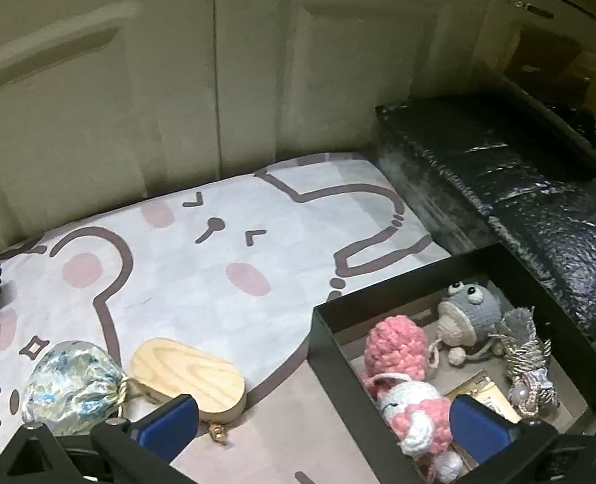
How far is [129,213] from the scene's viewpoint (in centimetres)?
39.8

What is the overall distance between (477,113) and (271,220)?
1.013 ft

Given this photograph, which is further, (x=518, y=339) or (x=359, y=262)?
(x=359, y=262)

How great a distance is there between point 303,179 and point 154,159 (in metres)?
0.17

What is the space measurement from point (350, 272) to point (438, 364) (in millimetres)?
120

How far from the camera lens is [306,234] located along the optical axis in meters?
0.40

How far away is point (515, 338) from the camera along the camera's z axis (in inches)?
10.96

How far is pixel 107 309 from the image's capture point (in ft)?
1.05

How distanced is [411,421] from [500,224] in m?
0.23

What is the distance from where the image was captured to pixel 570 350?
260 millimetres

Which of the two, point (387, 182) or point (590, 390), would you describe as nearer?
point (590, 390)

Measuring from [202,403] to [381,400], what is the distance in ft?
0.42

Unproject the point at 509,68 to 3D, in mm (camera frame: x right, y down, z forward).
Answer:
(323, -294, 497)

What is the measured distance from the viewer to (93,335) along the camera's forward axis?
0.30 m

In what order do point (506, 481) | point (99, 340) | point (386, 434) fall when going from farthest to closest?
point (99, 340) > point (386, 434) > point (506, 481)

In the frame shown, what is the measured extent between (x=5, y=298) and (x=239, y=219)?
27.6 cm

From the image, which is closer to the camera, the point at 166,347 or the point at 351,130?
the point at 166,347

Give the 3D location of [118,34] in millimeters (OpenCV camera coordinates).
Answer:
(-162, -195, 283)

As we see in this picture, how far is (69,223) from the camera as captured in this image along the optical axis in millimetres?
387

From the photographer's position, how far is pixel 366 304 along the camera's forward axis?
0.28 meters

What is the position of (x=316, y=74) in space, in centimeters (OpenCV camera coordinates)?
(1.8, -19.3, 40.8)

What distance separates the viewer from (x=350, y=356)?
0.30 meters

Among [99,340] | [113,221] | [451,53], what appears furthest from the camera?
[451,53]
